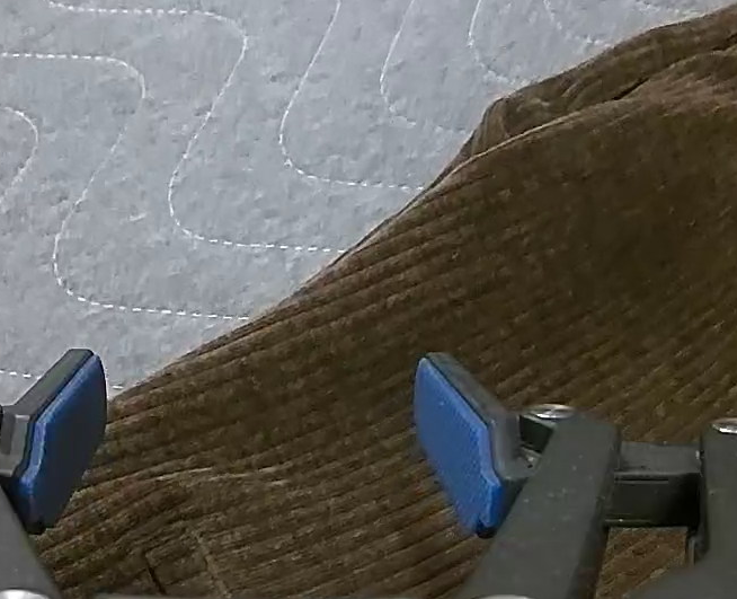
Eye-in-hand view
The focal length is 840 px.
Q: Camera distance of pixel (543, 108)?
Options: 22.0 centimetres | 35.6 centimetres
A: 35.6 centimetres
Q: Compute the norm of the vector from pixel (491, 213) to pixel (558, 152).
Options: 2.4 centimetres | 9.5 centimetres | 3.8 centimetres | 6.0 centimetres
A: 3.8 centimetres
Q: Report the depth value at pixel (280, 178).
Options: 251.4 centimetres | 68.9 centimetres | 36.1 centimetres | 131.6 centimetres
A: 36.1 centimetres
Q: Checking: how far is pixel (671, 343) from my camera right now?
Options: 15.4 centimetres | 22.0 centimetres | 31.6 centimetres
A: 31.6 centimetres
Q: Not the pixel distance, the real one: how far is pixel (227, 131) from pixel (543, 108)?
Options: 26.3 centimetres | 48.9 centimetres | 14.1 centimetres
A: 14.1 centimetres
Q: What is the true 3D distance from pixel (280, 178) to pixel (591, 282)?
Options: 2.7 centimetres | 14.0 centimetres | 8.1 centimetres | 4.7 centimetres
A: 14.0 centimetres
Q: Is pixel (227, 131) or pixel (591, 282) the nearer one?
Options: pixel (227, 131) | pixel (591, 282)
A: pixel (591, 282)
